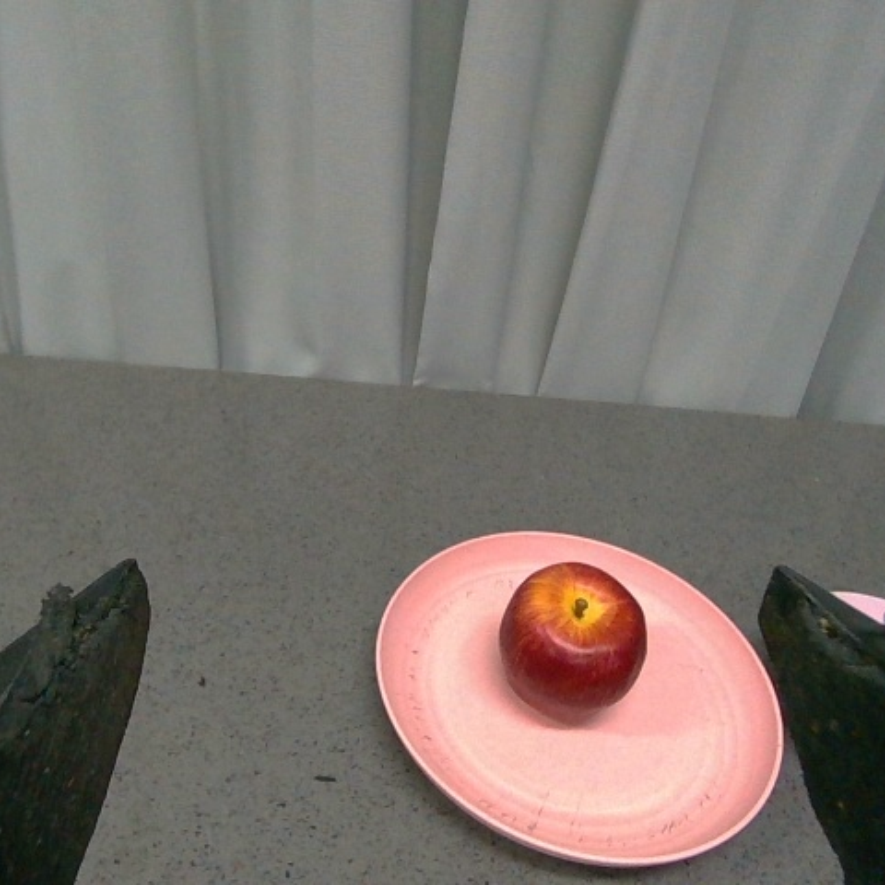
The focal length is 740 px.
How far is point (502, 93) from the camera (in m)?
0.58
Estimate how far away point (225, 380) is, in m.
0.75
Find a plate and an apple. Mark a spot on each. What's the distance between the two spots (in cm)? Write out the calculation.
Plate: pixel (649, 784), depth ≈ 38.5 cm
Apple: pixel (572, 625), depth ≈ 38.7 cm
Offset in the image plane ≈ 9.3 cm
Depth offset = 38.7 - 38.5 = 0.2 cm
Total distance = √(offset in the image plane² + depth offset²) = √(9.3² + 0.2²) = 9.3 cm
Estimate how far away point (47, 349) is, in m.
0.77
